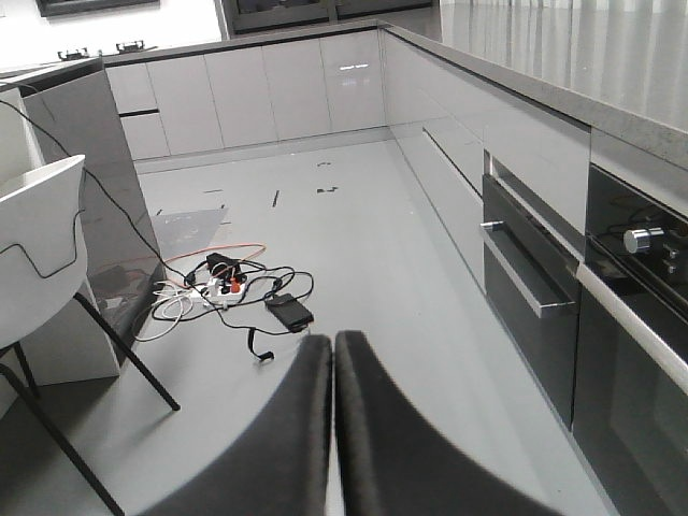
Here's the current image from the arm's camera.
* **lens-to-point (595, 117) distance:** 0.76 m
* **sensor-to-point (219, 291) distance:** 2.05 m
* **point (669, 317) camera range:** 0.70 m
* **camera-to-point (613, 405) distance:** 0.91 m
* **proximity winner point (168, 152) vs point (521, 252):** point (521, 252)
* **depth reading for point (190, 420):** 1.46 m
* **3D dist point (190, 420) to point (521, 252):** 0.98 m
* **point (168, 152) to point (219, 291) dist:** 2.10 m
